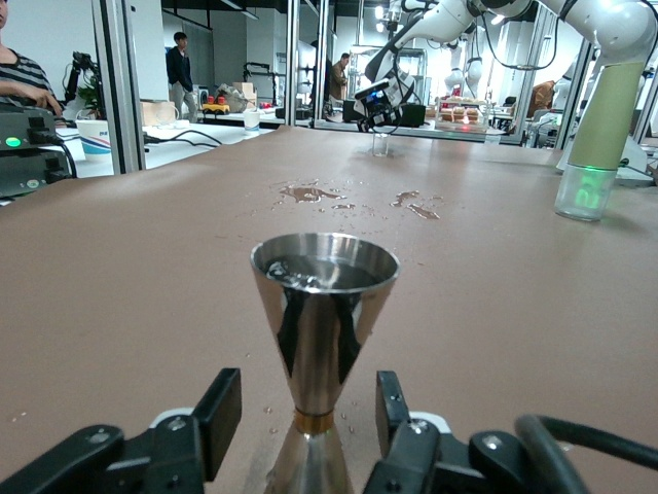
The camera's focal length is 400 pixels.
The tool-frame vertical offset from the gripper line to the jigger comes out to 5.0 cm up.
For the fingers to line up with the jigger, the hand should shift 1.0 cm right.
